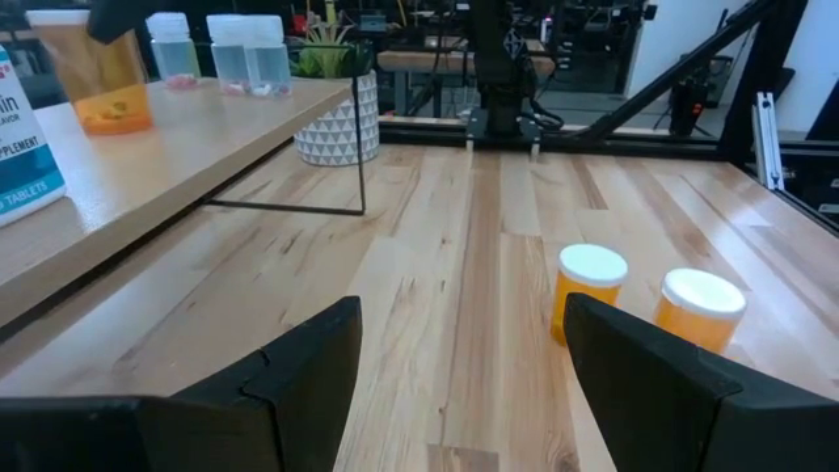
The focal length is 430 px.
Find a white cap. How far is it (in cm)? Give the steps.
Location: (593, 264)
Endpoints: (559, 254), (626, 276)
Size in the image = sqrt((626 - 559)^2 + (276 - 254)^2) = 71 px
Real size ≈ 4.5 cm
Depth = focal length * real size / size in the image = 430 * 4.5 / 71 = 27.3 cm
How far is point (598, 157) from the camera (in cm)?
67.8
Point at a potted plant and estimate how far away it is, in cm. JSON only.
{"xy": [324, 139], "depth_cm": 61.6}
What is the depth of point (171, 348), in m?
0.306
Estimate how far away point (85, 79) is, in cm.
24.7
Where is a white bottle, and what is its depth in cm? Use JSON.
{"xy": [30, 175], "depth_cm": 16.1}
